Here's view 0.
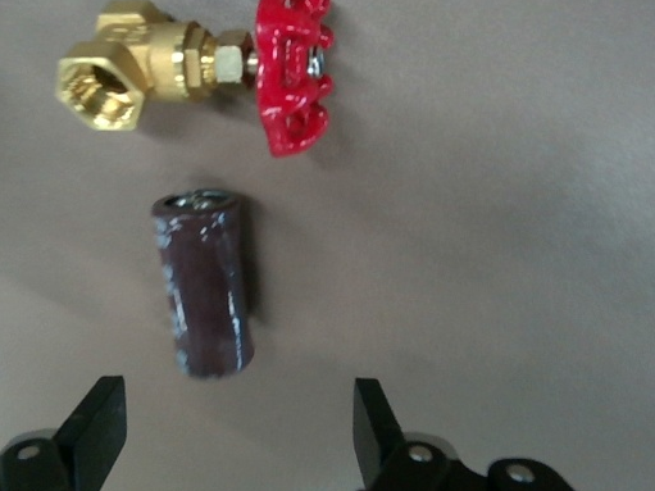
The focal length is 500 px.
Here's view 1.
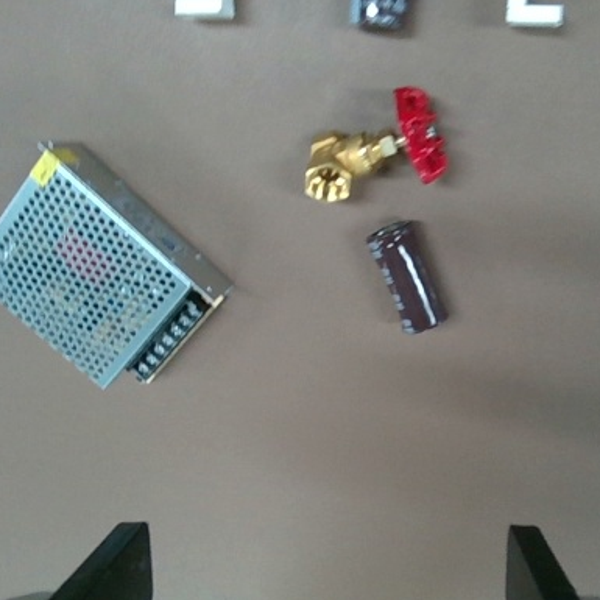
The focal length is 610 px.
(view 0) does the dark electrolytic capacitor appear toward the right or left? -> left
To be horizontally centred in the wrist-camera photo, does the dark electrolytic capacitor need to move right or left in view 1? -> left
